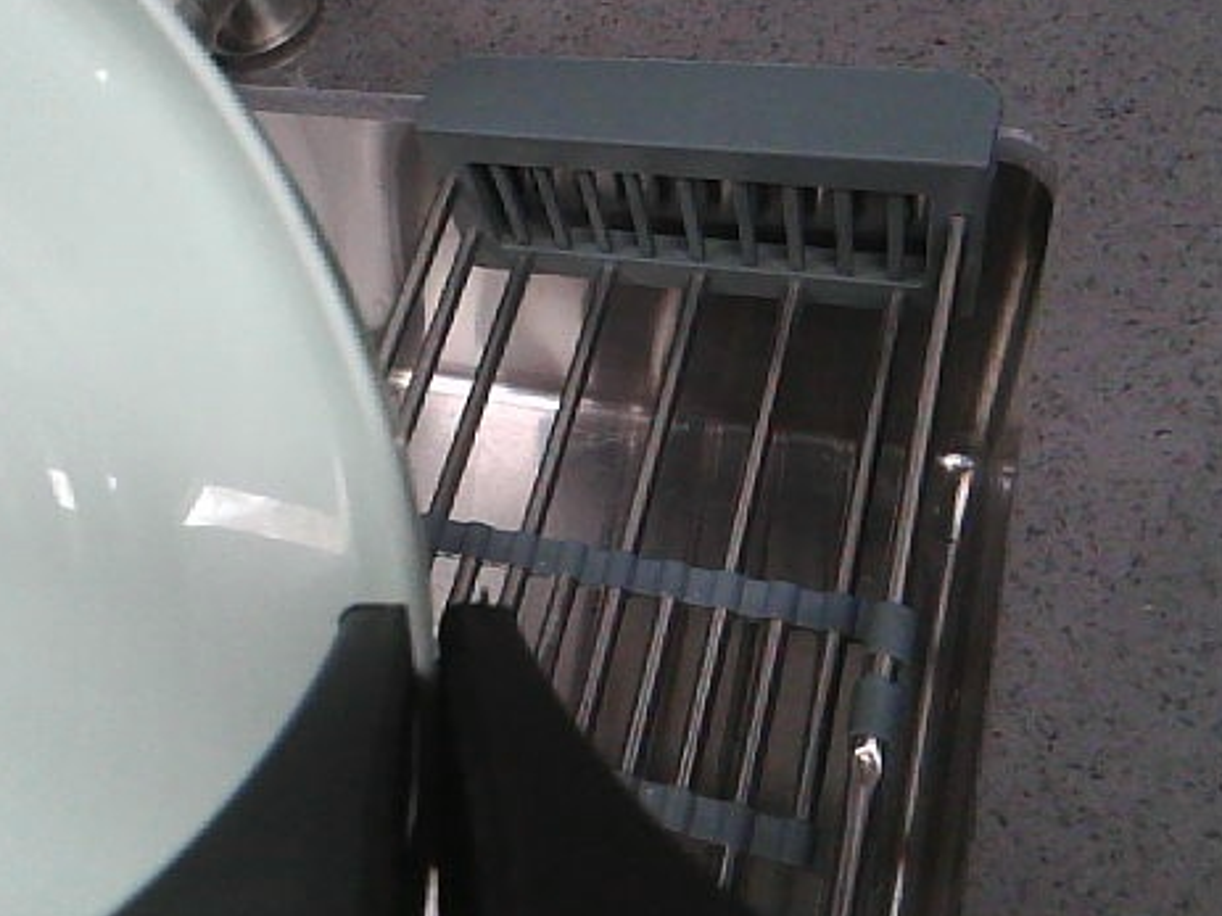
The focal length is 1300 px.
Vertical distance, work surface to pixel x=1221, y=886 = 0.0 centimetres
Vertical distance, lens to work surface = 33.8 centimetres
